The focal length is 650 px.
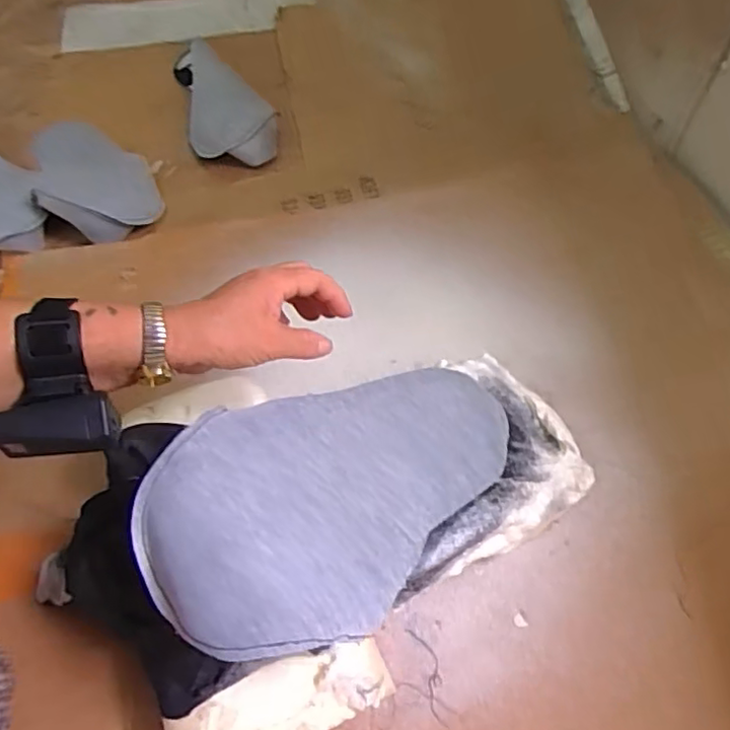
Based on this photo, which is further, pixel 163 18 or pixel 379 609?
pixel 163 18

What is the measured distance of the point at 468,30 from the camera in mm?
1050

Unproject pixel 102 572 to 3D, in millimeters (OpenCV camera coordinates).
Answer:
(-200, 158, 493)

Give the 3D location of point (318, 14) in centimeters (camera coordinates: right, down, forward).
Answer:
(-7.6, -57.4, 105.8)

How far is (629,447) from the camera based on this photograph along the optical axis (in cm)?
58.7

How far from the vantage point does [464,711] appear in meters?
0.483

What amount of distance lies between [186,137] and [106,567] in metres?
0.647

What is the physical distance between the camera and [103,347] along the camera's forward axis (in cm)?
40.1

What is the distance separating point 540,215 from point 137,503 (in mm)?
535

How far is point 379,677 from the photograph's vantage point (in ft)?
1.507

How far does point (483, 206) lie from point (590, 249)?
0.137 meters

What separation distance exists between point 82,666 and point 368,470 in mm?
291

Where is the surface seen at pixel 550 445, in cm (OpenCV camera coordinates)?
(14.9, 6.5, 52.0)

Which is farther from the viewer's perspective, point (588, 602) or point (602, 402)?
point (602, 402)

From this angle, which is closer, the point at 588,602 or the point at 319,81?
the point at 588,602

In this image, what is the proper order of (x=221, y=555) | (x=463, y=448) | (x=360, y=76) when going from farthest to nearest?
1. (x=360, y=76)
2. (x=463, y=448)
3. (x=221, y=555)

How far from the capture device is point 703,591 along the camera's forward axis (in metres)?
0.523

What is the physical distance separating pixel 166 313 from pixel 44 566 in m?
0.267

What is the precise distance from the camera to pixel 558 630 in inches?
20.15

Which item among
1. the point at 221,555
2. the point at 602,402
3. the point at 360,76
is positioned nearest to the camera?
the point at 221,555

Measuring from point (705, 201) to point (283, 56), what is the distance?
0.664m

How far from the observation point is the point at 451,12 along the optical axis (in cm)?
104.5

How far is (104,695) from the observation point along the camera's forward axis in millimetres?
506
